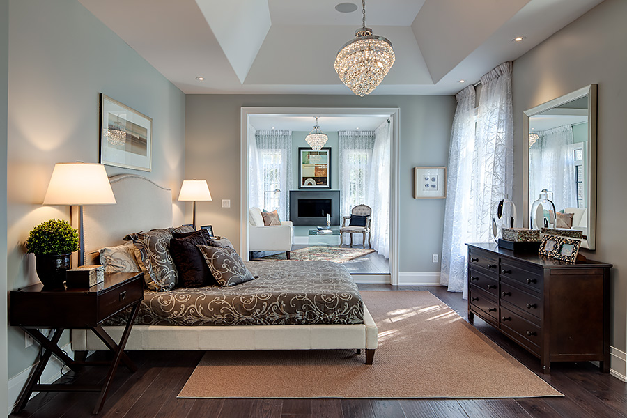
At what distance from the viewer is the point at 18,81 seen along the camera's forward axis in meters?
2.14

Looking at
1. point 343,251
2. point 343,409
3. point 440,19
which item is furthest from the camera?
point 343,251

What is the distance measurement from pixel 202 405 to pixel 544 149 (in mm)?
3309

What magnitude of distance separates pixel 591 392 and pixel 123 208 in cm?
361

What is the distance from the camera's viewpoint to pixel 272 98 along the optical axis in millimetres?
5027

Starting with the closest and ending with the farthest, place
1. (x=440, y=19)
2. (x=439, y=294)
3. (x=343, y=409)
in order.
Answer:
(x=343, y=409)
(x=440, y=19)
(x=439, y=294)

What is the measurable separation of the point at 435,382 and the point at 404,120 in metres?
3.53

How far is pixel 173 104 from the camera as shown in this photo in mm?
4559

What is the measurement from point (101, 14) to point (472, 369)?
3723 mm

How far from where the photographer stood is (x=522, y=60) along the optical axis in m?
3.65

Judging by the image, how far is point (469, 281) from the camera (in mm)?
3785

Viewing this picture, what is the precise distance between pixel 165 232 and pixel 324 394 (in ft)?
6.45

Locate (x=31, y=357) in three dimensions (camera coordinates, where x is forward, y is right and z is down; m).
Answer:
(2.29, -1.71, 0.90)

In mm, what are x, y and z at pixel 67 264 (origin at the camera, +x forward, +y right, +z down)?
(2215, -1442, 324)

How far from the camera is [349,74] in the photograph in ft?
9.82

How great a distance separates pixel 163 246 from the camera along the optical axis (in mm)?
2980

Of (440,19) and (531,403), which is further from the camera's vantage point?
(440,19)

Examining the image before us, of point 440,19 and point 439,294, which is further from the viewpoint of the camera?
point 439,294

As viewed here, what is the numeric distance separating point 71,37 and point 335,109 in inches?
123

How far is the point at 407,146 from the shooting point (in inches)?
201

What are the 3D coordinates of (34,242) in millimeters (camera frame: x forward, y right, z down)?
(2127, -1569, 186)

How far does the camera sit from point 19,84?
2.16m

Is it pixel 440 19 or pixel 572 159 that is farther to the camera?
pixel 440 19
